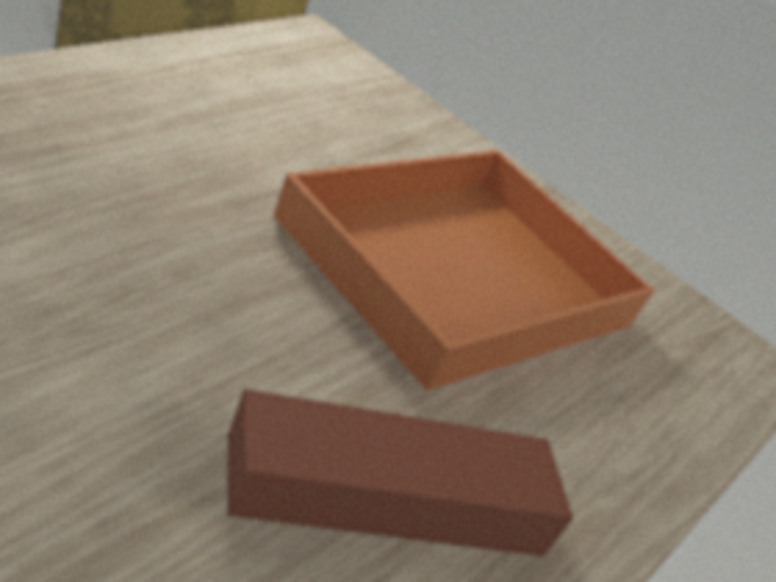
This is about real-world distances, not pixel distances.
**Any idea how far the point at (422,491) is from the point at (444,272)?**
13.2 inches.

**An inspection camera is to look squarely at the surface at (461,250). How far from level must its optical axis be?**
90°.

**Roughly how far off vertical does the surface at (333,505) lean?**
0°.

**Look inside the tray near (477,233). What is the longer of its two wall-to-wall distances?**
10.9 inches.

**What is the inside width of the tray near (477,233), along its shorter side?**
9.1 inches.

